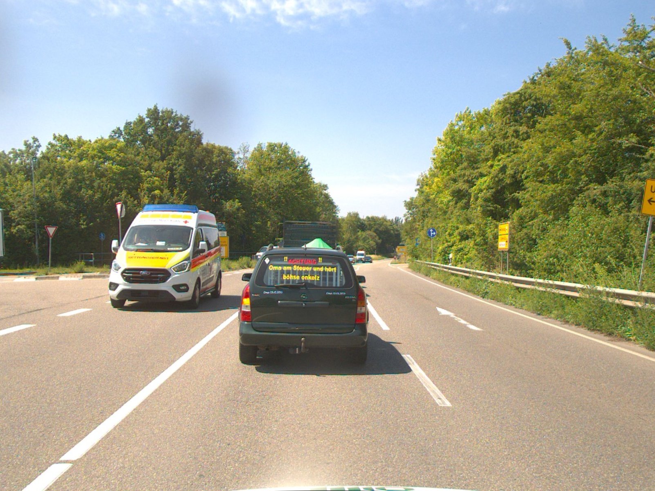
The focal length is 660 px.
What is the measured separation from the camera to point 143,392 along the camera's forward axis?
6721 mm

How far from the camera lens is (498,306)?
706 inches

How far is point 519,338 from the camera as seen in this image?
11.3 m

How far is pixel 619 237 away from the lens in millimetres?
17567

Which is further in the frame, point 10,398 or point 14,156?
point 14,156

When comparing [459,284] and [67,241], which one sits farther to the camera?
[67,241]

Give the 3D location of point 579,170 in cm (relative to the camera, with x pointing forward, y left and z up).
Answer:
(2127, -810, 230)

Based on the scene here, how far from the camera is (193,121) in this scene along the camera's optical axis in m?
69.6

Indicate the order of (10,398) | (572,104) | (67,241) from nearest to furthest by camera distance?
1. (10,398)
2. (572,104)
3. (67,241)

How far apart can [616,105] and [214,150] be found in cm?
5403

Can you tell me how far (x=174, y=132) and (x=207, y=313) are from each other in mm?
56101

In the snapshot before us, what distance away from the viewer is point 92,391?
265 inches

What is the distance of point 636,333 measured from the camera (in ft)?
36.9

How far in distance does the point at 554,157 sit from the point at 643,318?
12.3 metres

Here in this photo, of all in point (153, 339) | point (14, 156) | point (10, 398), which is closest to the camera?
point (10, 398)

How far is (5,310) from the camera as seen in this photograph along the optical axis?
14.5 meters

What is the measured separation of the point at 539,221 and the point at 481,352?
52.0 feet

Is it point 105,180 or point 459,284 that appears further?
point 105,180

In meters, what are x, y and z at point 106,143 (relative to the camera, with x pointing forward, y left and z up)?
(61.47, 20.58, 9.03)

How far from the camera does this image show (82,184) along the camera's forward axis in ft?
178

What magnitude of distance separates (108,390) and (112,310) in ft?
27.1

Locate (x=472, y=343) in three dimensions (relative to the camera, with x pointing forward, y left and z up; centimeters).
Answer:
(1053, -230, -149)

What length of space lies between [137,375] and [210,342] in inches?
104
